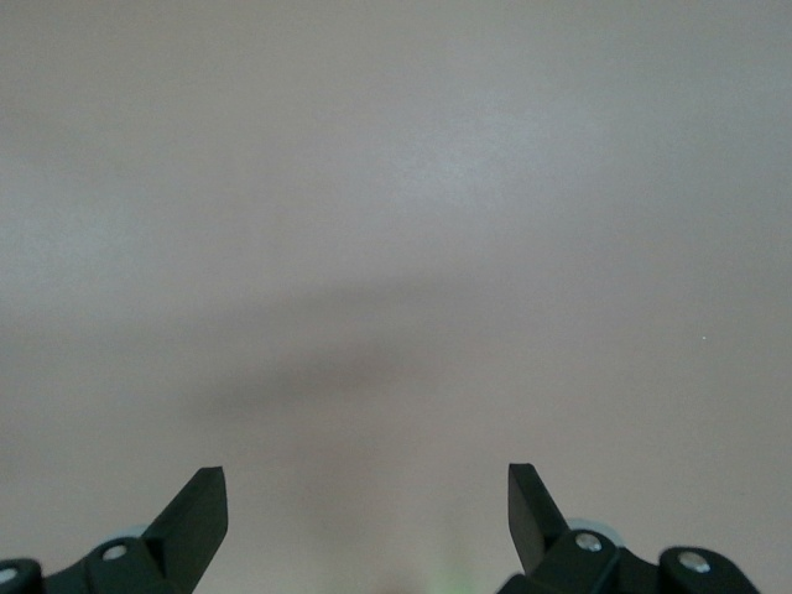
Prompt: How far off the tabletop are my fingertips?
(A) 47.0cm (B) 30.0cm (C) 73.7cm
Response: (A) 47.0cm

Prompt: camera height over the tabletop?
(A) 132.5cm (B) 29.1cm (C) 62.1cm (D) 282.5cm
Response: (C) 62.1cm

